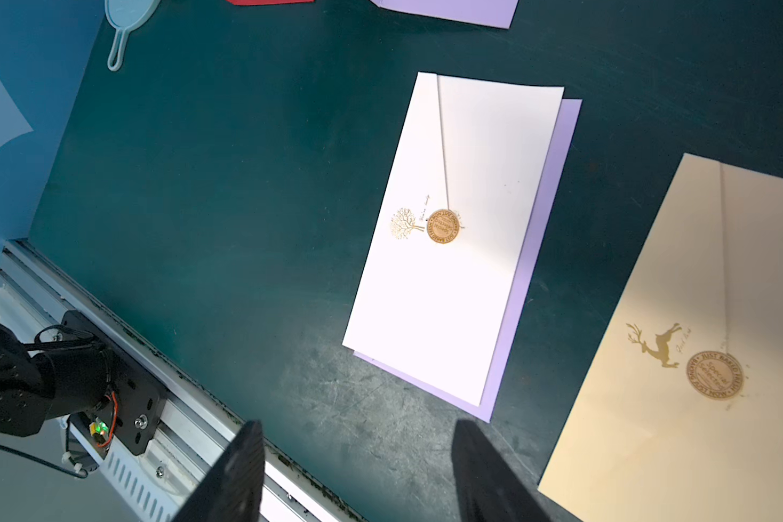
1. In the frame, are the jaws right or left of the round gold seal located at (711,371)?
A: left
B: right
A
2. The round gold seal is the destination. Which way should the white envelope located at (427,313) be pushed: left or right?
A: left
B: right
B
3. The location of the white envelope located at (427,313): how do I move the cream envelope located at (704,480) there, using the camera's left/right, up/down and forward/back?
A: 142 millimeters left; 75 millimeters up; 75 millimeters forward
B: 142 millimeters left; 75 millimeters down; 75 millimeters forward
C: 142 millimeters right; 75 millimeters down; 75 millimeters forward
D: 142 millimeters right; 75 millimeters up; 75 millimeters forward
A
